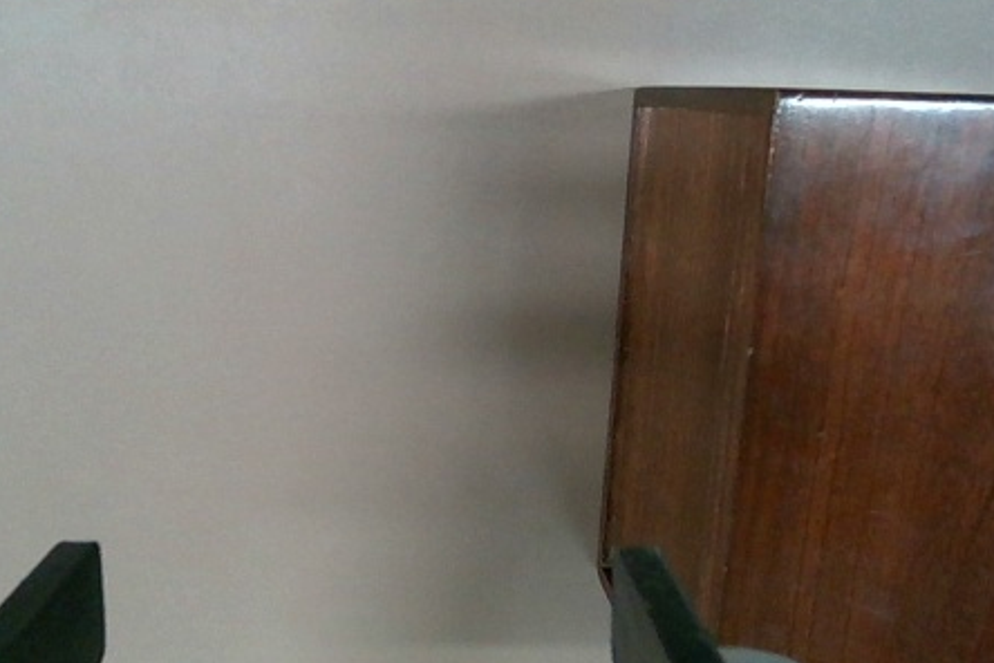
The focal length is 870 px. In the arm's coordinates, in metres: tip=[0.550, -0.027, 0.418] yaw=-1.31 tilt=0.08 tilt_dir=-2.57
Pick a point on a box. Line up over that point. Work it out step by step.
Box: pixel (896, 390)
Where the gripper would land: (382, 253)
Gap right in the picture ≈ 0.232 m
Gap up in the picture ≈ -0.036 m
Picture right, in the arm's axes = (cos(yaw), sin(yaw)) = (cos(-1.31), sin(-1.31)) = (0.258, -0.966)
Picture up, in the arm's axes = (-sin(yaw), cos(yaw)) = (0.966, 0.258)
Move = gap right * picture right + gap up * picture up = 0.232 * (0.258, -0.966) + (-0.036) * (0.966, 0.258) = (0.025, -0.233) m
Target = tip + move = (0.550, -0.027) + (0.025, -0.233) = (0.575, -0.260) m
Length of the move = sqrt(0.025^2 + (-0.233)^2) = 0.234 m
Lined up before moving (within 0.02 m)? 0.234 >= 0.02, so no
